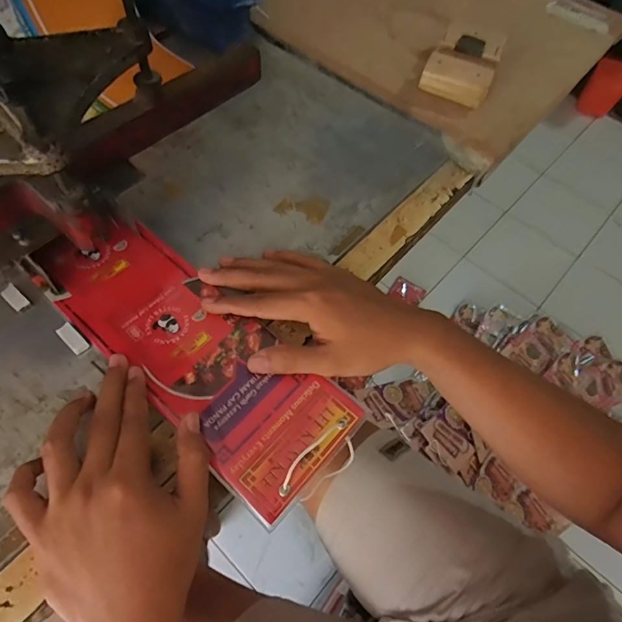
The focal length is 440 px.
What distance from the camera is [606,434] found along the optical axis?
38.4 centimetres

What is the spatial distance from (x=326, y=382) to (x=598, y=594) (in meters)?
0.356

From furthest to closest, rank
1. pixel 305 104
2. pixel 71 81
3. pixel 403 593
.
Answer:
pixel 305 104, pixel 403 593, pixel 71 81

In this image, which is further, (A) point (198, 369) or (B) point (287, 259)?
(B) point (287, 259)

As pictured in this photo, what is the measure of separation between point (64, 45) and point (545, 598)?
628mm

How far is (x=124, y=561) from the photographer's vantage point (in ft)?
0.852

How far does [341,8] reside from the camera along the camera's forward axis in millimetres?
642

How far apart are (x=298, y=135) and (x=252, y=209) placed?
12.2 cm

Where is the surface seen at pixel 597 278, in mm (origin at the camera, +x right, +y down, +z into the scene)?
(1082, -123, 1697)

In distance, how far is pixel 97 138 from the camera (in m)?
0.355

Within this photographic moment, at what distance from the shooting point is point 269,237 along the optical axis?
42.2cm

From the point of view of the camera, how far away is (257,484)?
30.6 cm

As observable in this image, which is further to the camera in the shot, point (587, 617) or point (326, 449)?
point (587, 617)

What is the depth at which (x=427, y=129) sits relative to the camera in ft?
1.706

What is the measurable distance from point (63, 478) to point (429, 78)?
55.0cm

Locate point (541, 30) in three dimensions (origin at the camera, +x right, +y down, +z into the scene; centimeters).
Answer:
(34.0, -41.4, 66.1)

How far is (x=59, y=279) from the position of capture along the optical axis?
37.7cm

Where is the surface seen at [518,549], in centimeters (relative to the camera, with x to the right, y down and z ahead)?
(21.8, 25.0, 46.9)

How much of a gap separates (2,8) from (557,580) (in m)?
0.837

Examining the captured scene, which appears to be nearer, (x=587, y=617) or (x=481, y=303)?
(x=587, y=617)

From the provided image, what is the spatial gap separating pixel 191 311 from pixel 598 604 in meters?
0.474

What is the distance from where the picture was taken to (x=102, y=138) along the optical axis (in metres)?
0.359

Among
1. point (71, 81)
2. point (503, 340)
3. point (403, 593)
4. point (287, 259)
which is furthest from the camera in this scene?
point (503, 340)
